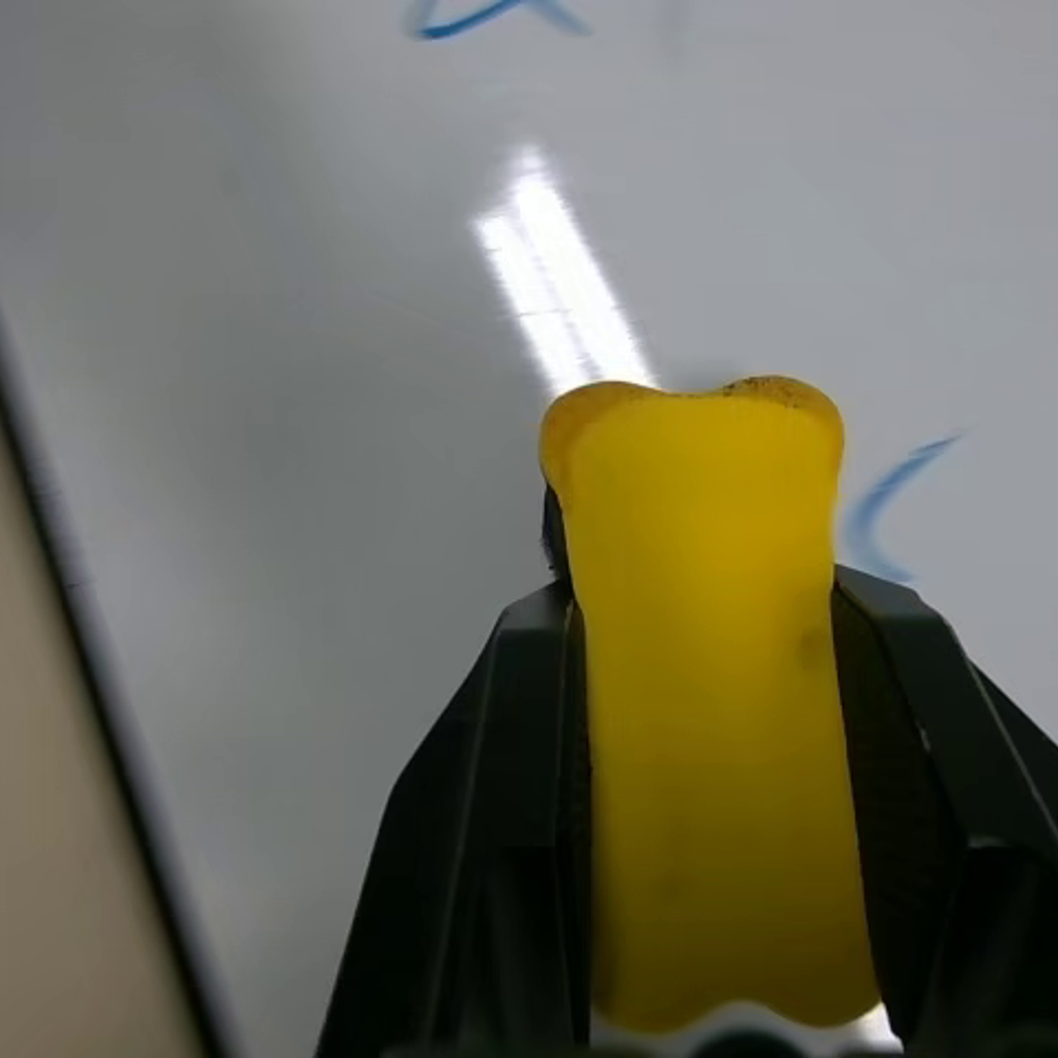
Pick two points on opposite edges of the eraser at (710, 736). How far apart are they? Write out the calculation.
True size: about 5.7 cm
Opposite edges: (688, 396), (728, 1003)
Apparent size = sqrt((728 - 688)^2 + (1003 - 396)^2) = 608 px
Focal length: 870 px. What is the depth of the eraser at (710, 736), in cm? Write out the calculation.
Distance = focal length * true size / apparent size = 870 * 5.7 / 608 = 8.2 cm
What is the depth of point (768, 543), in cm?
8.6
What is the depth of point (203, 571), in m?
0.11
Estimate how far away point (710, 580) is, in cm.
8.4
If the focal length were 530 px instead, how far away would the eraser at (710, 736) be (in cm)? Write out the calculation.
Distance = focal length * true size / apparent size = 530 * 5.7 / 608 = 5.0 cm
